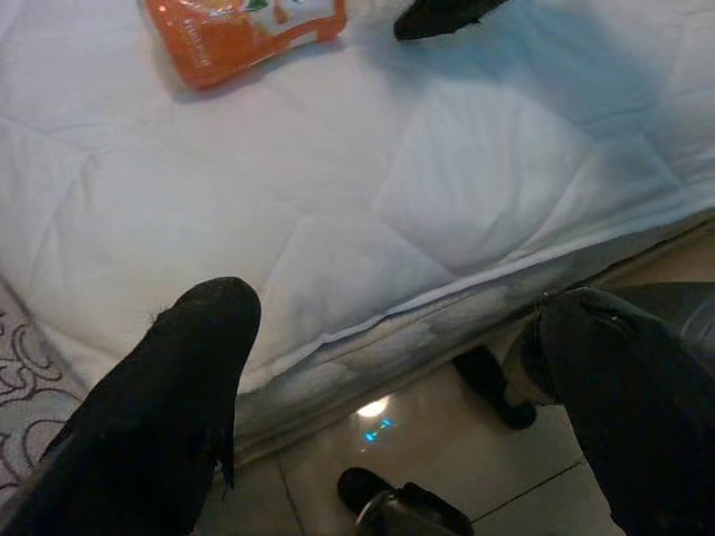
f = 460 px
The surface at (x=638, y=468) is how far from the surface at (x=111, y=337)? They're about 22.8 cm apart.
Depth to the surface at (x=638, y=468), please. Around 6.8 cm.
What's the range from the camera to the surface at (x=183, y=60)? Roughly 22.2 cm.
